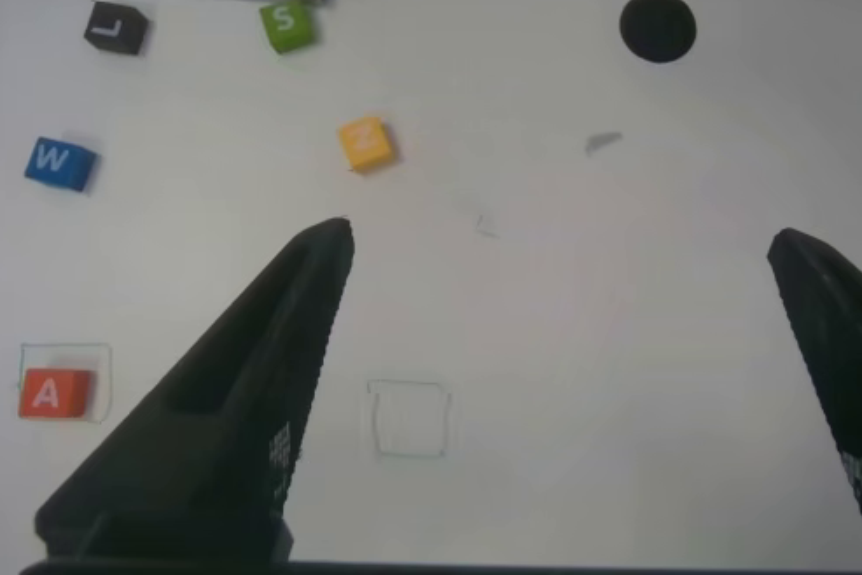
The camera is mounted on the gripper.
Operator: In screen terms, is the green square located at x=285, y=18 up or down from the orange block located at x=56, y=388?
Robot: up
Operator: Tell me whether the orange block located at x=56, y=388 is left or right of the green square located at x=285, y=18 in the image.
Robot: left
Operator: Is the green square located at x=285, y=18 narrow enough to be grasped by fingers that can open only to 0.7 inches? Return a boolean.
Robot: false
